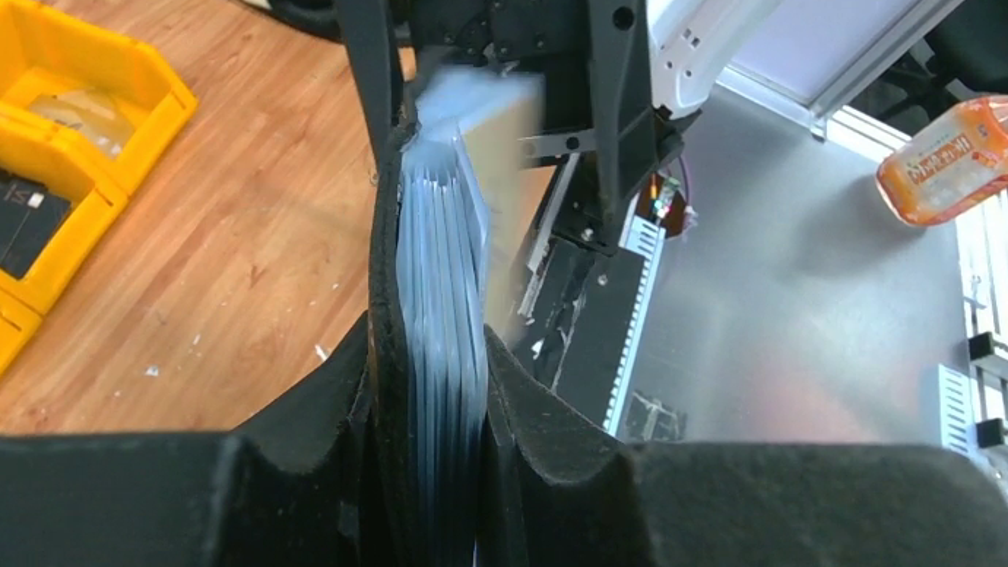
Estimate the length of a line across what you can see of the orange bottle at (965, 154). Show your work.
Real size ~ 10.5 cm
Edge pixels: (943, 114), (989, 196)
Size in pixels = sqrt((989 - 943)**2 + (196 - 114)**2) = 94 px
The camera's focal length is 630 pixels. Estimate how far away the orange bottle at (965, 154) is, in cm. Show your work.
Distance from the camera = focal length * real size / size in pixels = 630 * 10.5 / 94 = 70.4 cm
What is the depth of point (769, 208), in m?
0.75
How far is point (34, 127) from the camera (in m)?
0.49
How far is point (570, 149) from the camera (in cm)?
27.2
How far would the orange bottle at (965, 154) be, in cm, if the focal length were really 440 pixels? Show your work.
Distance from the camera = focal length * real size / size in pixels = 440 * 10.5 / 94 = 49.1 cm
